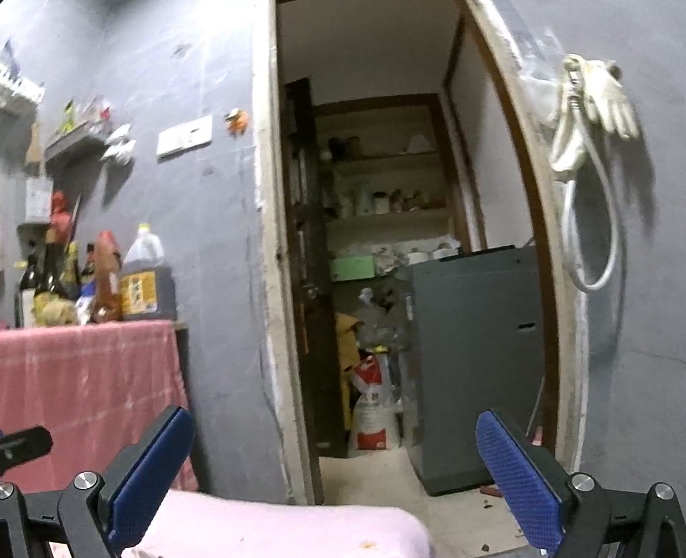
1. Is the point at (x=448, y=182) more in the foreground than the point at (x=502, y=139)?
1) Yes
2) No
2
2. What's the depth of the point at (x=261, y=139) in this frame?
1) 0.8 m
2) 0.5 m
1
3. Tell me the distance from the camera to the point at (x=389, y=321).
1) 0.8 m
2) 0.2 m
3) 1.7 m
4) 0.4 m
3
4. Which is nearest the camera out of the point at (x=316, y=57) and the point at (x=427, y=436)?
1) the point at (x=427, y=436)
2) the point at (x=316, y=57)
1
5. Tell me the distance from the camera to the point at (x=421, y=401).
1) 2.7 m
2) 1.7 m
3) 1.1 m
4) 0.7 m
3
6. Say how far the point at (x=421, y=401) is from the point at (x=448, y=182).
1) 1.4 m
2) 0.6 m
1
